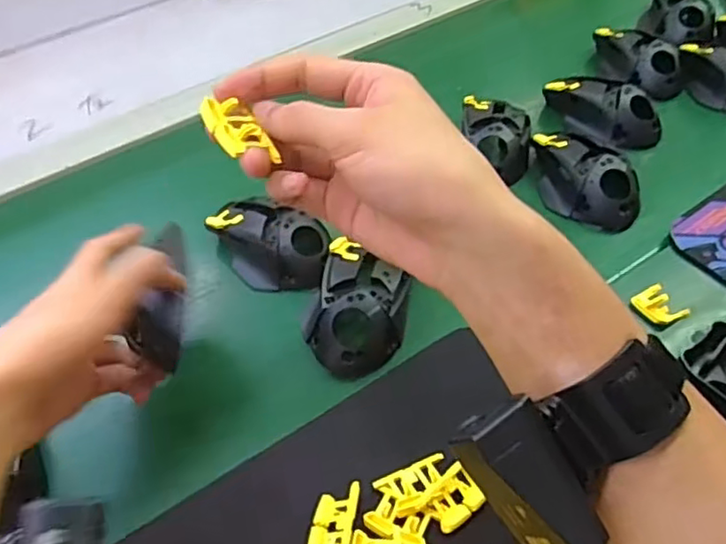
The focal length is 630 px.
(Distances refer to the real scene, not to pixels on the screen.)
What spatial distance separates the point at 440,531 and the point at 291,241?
0.234m

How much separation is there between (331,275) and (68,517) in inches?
9.19

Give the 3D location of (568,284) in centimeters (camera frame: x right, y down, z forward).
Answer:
(8.4, 0.5, 26.0)

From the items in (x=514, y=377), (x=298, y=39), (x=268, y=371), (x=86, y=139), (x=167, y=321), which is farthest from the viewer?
(x=298, y=39)

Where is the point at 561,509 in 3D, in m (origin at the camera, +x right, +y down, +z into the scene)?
(0.077, 0.092, 0.246)

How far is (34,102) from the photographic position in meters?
0.694

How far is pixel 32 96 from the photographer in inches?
27.63

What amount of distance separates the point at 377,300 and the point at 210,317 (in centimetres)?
13.3

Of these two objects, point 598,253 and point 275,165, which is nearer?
point 275,165

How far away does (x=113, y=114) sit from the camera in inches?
26.52

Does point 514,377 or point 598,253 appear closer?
point 514,377

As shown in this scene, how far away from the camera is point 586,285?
261 mm

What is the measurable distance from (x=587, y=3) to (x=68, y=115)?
69.9cm

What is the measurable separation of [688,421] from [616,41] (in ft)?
1.655

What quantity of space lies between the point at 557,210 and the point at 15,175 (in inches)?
20.00

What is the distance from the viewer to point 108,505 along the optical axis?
0.404 meters

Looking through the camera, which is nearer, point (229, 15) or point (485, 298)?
point (485, 298)

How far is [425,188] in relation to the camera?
26.1cm

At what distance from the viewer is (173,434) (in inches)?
16.96

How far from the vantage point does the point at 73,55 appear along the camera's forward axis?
0.756 metres

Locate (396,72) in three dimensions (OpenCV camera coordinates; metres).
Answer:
(0.016, -0.094, 0.298)

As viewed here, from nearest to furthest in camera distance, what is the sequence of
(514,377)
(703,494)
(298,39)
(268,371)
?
1. (703,494)
2. (514,377)
3. (268,371)
4. (298,39)

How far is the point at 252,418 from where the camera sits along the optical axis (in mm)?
444
